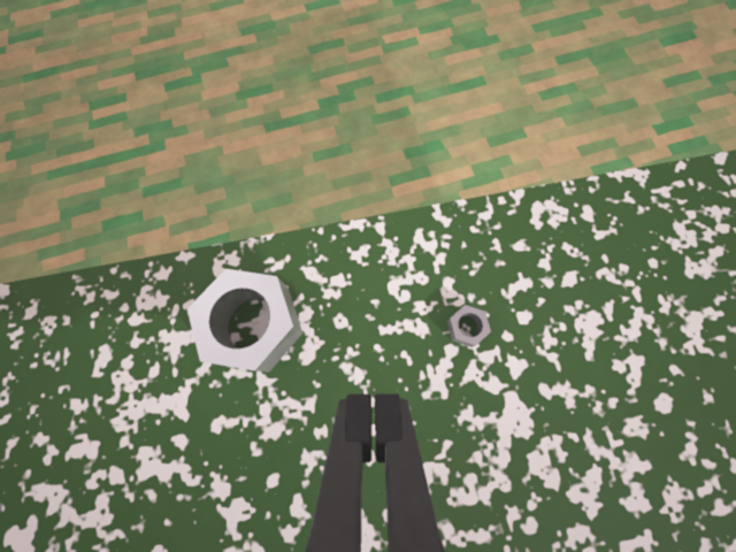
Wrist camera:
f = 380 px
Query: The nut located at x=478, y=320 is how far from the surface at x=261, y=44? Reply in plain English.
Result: Straight-line distance, the surface at x=261, y=44 to the nut located at x=478, y=320: 142.7 centimeters.
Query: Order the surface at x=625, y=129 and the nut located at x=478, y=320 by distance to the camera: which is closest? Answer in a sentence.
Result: For the surface at x=625, y=129 versus the nut located at x=478, y=320, closer to the camera is the nut located at x=478, y=320.
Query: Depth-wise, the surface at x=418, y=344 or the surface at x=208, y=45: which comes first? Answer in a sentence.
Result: Comparing how far the surface at x=418, y=344 and the surface at x=208, y=45 are from the camera, the nearer is the surface at x=418, y=344.
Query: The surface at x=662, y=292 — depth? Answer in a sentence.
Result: The estimated depth of the surface at x=662, y=292 from the camera is 14.2 centimeters.
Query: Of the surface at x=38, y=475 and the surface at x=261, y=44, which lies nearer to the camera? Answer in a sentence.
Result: Comparing the surface at x=38, y=475 and the surface at x=261, y=44, the smaller distance from the camera belongs to the surface at x=38, y=475.
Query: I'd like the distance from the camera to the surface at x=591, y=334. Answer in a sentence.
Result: From the lens, the surface at x=591, y=334 is about 13.9 centimeters away.
